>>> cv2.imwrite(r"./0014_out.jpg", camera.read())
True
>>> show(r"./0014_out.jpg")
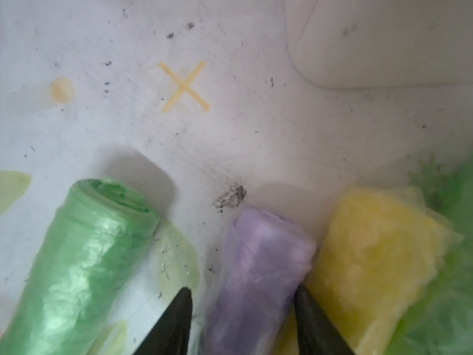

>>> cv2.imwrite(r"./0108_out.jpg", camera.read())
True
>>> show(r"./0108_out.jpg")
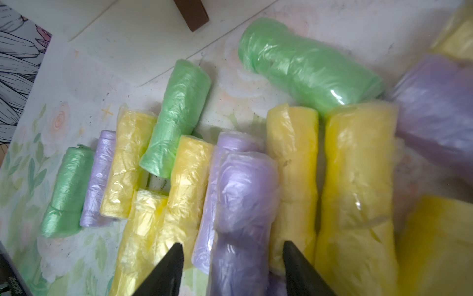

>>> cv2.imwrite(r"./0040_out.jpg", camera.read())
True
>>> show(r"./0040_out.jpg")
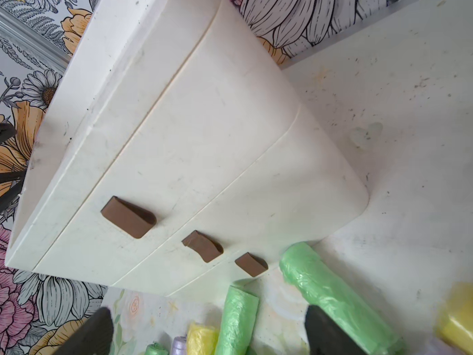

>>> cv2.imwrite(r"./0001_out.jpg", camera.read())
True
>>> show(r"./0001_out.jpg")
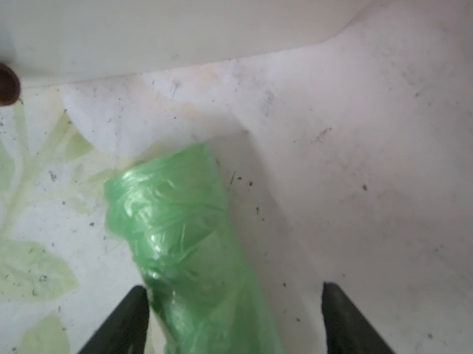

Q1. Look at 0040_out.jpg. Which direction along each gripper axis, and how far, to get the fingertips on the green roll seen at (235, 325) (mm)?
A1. 30 millimetres right, 163 millimetres down, 105 millimetres forward

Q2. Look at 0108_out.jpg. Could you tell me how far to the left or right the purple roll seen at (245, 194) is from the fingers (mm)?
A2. 7 millimetres right

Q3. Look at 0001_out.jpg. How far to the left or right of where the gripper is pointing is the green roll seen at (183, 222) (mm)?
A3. 17 millimetres left

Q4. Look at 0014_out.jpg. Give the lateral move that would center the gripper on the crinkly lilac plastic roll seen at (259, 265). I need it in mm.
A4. 6 millimetres right

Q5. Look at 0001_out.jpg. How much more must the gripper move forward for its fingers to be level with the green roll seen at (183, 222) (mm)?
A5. 7 millimetres

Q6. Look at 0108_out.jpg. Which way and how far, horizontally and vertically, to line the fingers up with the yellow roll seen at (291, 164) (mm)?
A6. 38 millimetres right, 35 millimetres up

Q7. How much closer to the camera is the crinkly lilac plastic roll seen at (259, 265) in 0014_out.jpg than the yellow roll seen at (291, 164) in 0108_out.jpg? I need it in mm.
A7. 26 millimetres

